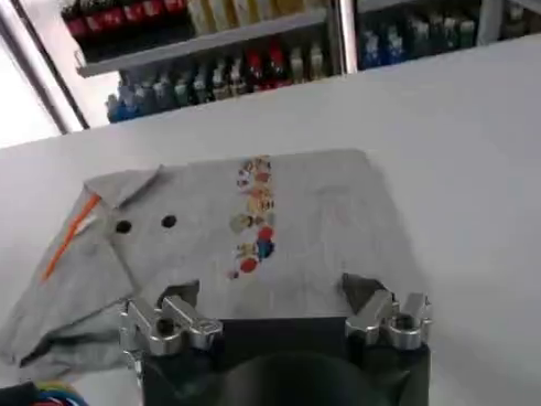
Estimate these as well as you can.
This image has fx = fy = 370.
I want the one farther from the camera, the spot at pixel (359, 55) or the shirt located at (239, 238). The spot at pixel (359, 55).
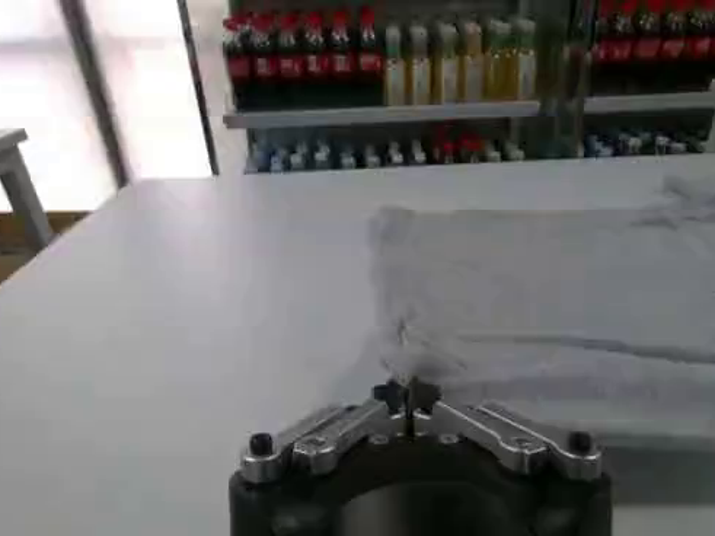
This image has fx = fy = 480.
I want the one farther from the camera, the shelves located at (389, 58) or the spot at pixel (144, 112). The spot at pixel (144, 112).
